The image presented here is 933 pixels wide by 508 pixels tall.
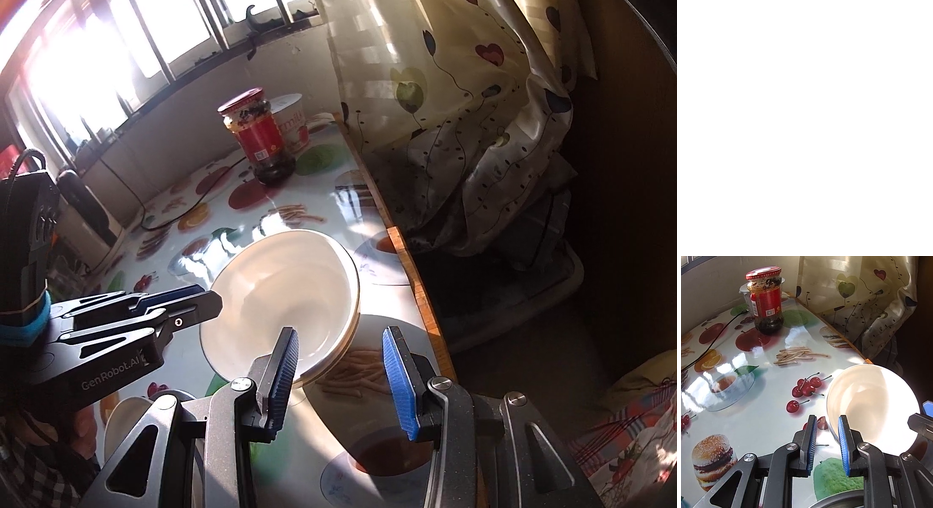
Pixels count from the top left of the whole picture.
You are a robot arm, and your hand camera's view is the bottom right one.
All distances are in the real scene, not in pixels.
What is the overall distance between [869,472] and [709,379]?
27.6 centimetres

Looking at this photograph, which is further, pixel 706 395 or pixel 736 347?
pixel 736 347

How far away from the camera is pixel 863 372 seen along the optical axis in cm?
15.1

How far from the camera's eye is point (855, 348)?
25.6 centimetres

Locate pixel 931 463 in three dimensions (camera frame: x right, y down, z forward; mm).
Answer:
(195, 134, 127)

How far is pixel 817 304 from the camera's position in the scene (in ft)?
1.285

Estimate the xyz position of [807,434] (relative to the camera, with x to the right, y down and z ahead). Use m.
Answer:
(0.000, 0.037, 0.093)

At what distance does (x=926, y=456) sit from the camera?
5.33 inches

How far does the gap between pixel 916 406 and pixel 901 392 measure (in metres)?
0.027

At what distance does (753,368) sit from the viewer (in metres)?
0.228

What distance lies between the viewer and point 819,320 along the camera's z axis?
1.011 ft

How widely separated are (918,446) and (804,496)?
0.598 feet

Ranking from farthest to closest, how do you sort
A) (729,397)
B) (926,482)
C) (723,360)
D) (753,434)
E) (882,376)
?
(723,360)
(729,397)
(753,434)
(882,376)
(926,482)

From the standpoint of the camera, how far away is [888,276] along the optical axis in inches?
12.62

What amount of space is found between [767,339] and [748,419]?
0.165m

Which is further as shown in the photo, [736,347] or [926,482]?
[736,347]

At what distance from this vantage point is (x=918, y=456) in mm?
138
